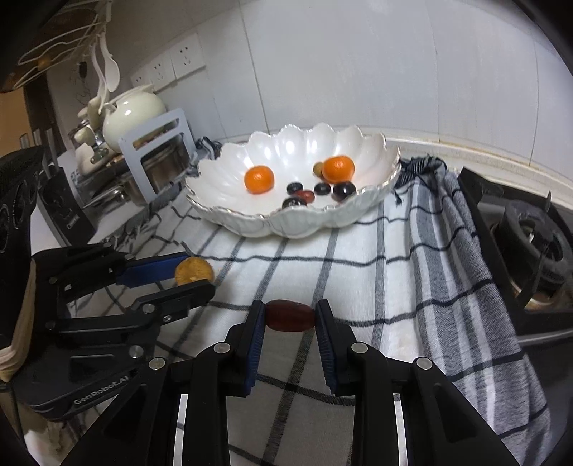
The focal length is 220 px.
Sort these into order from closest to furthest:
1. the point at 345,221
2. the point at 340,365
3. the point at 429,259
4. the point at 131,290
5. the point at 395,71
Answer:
the point at 340,365
the point at 429,259
the point at 345,221
the point at 131,290
the point at 395,71

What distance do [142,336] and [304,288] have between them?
0.142m

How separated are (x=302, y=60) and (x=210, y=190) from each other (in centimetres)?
28.4

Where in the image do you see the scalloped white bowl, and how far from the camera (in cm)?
(250, 218), 18.5 cm

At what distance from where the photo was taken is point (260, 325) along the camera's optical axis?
0.329 ft

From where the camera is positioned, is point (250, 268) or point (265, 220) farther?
point (250, 268)

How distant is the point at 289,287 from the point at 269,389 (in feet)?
0.309

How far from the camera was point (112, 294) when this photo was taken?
0.228 meters

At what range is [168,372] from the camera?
0.205 feet

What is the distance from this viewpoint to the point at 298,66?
0.975ft

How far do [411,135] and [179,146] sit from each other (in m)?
0.487

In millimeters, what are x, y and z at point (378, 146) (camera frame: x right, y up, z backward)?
(128, 146, -280)

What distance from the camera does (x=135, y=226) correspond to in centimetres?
33.2

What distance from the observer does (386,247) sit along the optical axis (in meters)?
0.211

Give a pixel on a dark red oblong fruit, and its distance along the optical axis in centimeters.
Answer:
[289,315], 11.5 centimeters

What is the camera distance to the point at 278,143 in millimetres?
369

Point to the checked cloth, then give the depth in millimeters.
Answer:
[358, 251], 217 millimeters

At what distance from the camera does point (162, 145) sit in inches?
14.72

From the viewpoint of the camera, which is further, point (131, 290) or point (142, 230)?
point (142, 230)

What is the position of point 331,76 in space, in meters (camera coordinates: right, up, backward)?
(0.073, 0.297, -0.297)
